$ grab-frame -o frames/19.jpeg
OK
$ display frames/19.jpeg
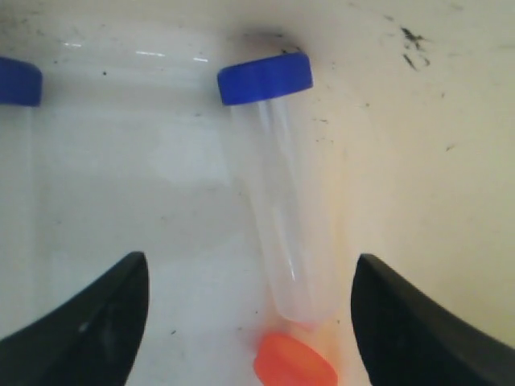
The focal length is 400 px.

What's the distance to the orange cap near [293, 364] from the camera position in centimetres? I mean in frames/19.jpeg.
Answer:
Somewhere near 15.8 cm.
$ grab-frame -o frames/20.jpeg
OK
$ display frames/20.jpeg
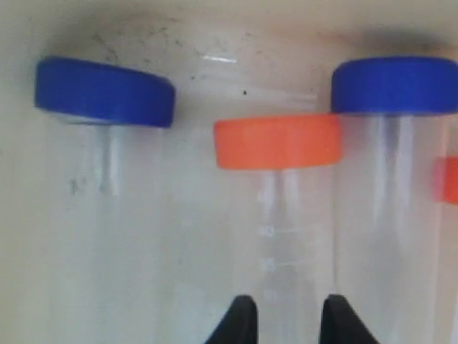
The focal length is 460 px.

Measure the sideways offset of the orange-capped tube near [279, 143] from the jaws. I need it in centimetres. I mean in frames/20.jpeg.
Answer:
Probably 0.2 cm to the left.
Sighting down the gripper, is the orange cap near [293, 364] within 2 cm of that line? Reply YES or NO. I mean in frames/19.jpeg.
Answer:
NO
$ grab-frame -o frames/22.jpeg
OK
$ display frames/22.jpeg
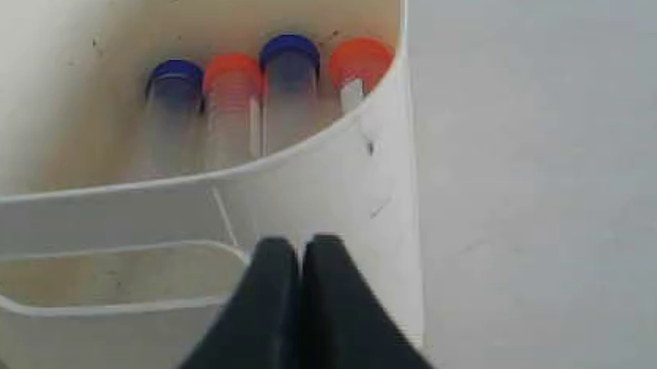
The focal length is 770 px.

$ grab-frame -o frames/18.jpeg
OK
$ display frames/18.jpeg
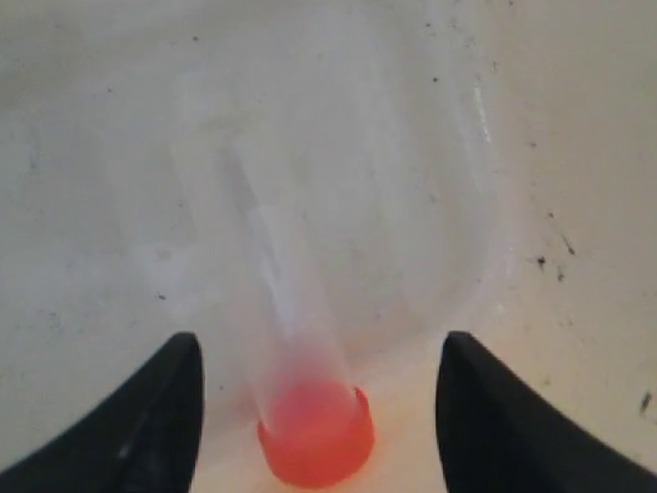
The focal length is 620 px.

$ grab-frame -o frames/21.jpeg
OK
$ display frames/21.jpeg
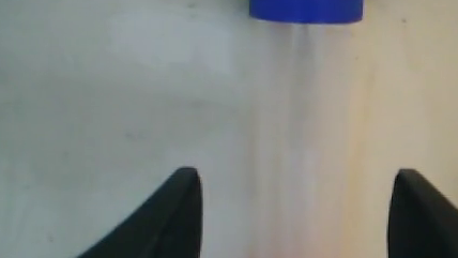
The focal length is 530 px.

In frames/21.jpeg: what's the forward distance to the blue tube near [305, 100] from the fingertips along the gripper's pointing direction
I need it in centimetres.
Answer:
About 5.9 cm, forward only.
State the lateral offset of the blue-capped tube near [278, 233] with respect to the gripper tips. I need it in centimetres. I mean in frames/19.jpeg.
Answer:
Close to 1.0 cm to the right.
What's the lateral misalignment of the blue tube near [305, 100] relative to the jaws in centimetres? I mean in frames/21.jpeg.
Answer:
Approximately 0.2 cm to the right.
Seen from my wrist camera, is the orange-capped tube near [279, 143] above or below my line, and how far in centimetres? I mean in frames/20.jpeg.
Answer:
Shift 4.6 cm up to line up.
